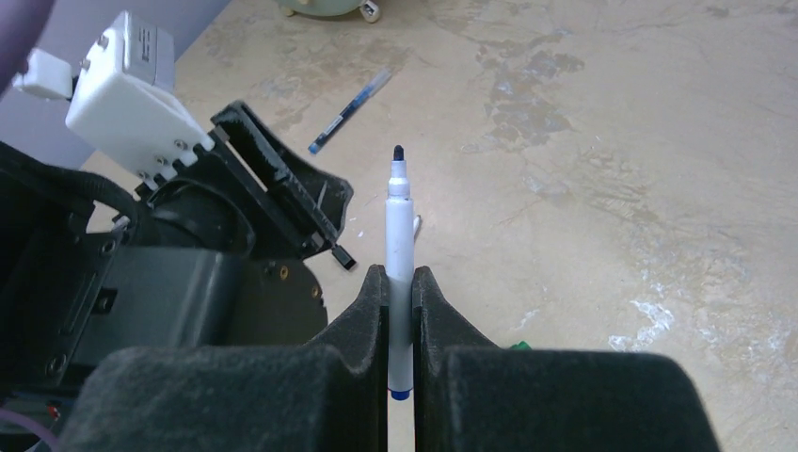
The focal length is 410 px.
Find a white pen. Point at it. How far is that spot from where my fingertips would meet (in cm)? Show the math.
Where the fingertips would meet: at (402, 274), depth ~ 15.0 cm
White pen: at (400, 218), depth ~ 12.4 cm
Forward = object depth - fingertip depth = 12.4 - 15.0 = -2.6 cm
Right of the fingertips ~ 0.0 cm
Down from the fingertips ~ -2.0 cm
Total distance = sqrt(forward**2 + right**2 + down**2) = sqrt((-2.6)**2 + 0.0**2 + (-2.0)**2) = 3.3 cm
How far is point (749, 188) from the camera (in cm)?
35.1
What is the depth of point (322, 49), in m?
0.580
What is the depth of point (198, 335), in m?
0.110
